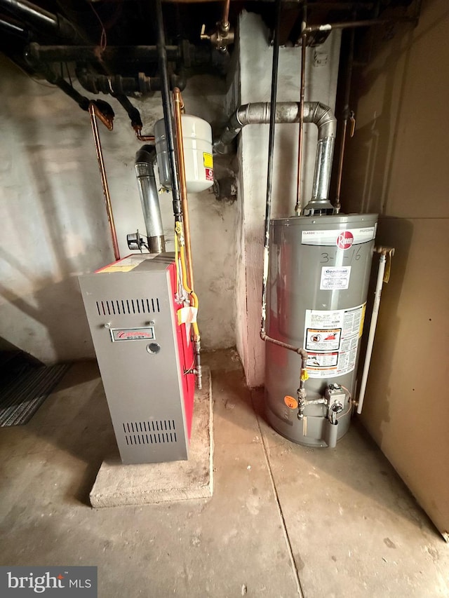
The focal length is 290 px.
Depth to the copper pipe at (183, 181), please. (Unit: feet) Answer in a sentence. The photo places the copper pipe at (183, 181) at a depth of 4.8 ft.
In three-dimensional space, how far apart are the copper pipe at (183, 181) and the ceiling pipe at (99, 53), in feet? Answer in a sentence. Measured in 3D, the distance from the copper pipe at (183, 181) to the ceiling pipe at (99, 53) is 3.0 ft.
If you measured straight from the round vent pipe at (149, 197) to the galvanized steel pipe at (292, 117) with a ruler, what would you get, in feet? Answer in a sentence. The Euclidean distance from the round vent pipe at (149, 197) to the galvanized steel pipe at (292, 117) measures 3.1 ft.
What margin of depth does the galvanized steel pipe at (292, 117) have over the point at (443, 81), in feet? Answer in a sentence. The distance from the camera to the galvanized steel pipe at (292, 117) exceeds that to the point at (443, 81) by 1.3 ft.
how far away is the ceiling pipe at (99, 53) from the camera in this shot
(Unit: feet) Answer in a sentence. From where the picture was taken, the ceiling pipe at (99, 53) is about 5.2 ft away.
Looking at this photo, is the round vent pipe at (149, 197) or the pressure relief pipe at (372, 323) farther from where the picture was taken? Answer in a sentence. Of the two, the round vent pipe at (149, 197) and the pressure relief pipe at (372, 323), the farther is the round vent pipe.
